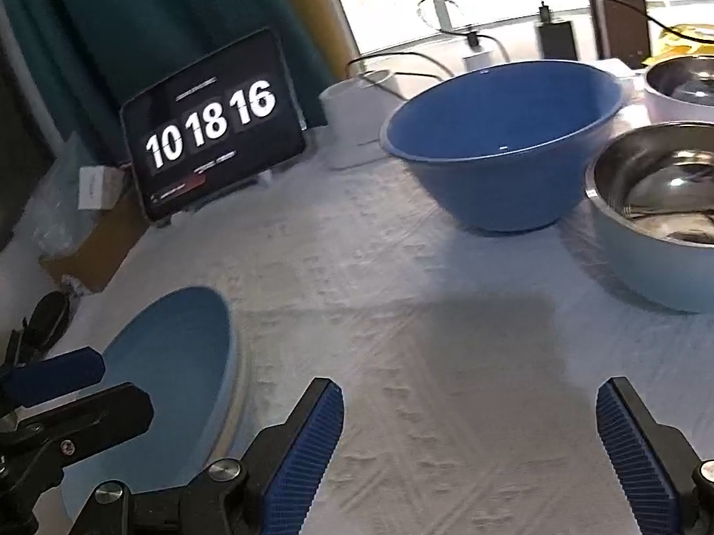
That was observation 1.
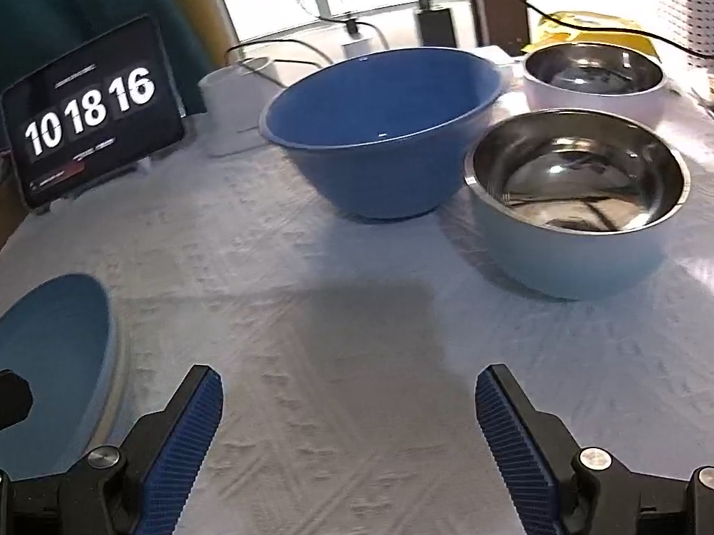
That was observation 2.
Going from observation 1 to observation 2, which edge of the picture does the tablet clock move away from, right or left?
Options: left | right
right
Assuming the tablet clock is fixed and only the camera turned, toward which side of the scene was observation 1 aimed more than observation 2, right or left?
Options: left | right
left
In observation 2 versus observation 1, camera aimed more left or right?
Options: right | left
right
